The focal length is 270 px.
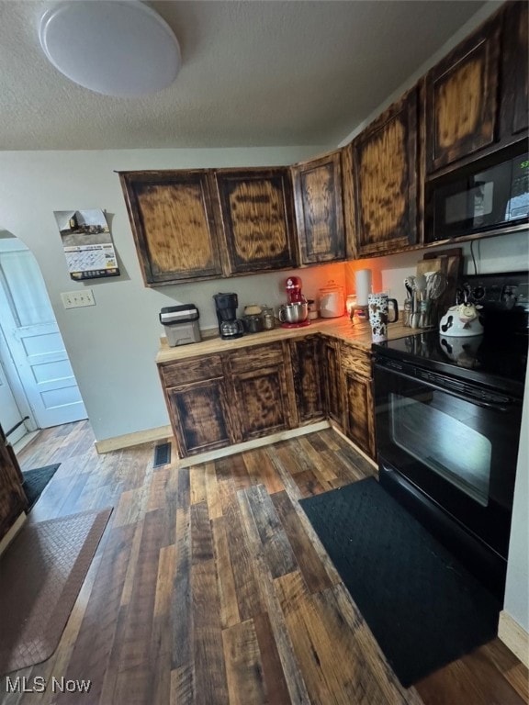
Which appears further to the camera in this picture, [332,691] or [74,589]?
[74,589]

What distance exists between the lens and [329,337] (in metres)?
2.05

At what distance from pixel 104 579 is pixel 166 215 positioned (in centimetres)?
227

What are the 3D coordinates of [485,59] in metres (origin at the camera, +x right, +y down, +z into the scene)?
(0.83, -1.10, 1.01)

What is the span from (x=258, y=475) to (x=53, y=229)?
248 cm

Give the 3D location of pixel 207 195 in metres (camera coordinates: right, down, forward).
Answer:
(-0.44, -1.20, 2.05)

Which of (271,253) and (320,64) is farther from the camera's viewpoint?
(271,253)

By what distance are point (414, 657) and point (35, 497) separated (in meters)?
2.50

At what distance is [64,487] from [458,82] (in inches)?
133

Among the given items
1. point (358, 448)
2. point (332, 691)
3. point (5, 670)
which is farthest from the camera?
point (358, 448)

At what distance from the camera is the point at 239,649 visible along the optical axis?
1023 millimetres

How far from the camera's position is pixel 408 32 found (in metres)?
1.32

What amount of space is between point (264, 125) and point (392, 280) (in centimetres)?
153

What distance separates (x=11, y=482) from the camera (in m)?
1.75

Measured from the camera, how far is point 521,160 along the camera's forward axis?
1.06 meters

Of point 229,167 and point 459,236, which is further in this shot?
point 229,167

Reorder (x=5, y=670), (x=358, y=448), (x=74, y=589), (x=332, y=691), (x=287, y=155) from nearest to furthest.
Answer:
(x=332, y=691)
(x=5, y=670)
(x=74, y=589)
(x=358, y=448)
(x=287, y=155)

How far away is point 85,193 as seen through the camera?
7.00 feet

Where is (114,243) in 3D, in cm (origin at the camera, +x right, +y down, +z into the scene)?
(-125, -91, 224)

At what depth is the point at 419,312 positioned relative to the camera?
1.62 meters

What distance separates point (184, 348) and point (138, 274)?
2.67 feet

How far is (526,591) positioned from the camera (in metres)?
0.85

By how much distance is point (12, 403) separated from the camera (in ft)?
9.96
